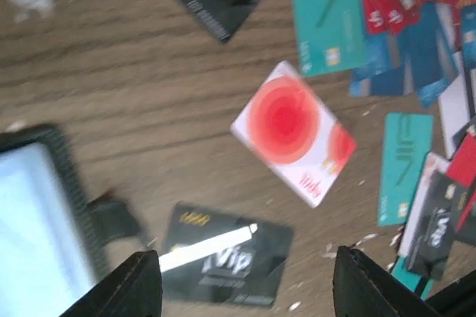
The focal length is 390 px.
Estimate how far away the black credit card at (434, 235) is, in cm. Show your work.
Physical size ≈ 8.4 cm
Edges: (422, 275), (451, 180)
Apparent size = sqrt((451 - 422)^2 + (275 - 180)^2) = 99 px
Distance from the camera = focal length * physical size / apparent size = 390 * 8.4 / 99 = 33.1 cm
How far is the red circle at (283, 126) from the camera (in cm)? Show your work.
Physical size ≈ 5.4 cm
Edges: (283, 76), (283, 163)
Apparent size = 163 - 76 = 87 px
Distance from the camera = focal length * physical size / apparent size = 390 * 5.4 / 87 = 24.2 cm
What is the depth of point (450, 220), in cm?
33.3
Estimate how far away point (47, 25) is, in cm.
17.3
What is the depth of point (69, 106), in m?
0.181
